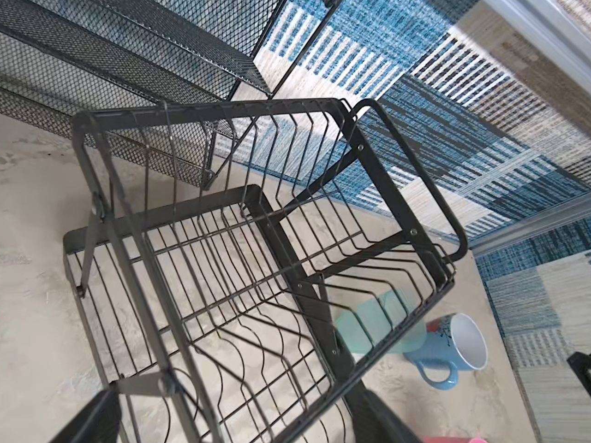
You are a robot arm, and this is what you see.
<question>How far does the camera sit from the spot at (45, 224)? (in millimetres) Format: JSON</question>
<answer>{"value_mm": 329}</answer>
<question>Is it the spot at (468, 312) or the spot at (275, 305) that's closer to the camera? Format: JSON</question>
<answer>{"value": "spot at (275, 305)"}</answer>
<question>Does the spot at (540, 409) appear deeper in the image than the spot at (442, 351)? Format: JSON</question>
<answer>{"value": true}</answer>
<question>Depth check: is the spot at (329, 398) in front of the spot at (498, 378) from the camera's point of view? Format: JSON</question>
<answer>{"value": true}</answer>
